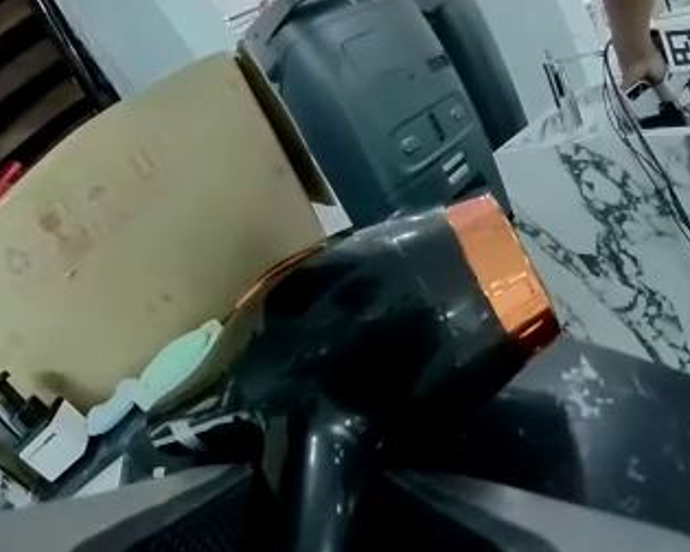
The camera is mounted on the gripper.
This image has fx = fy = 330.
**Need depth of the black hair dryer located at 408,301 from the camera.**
3.9in

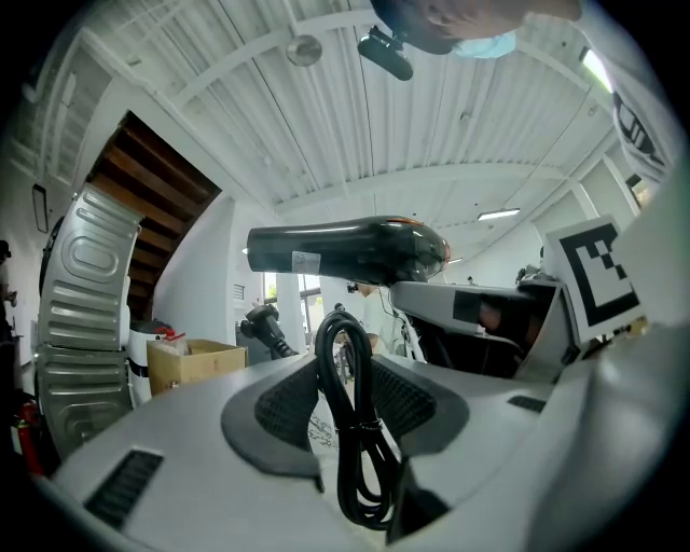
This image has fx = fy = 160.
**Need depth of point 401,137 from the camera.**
54.2in

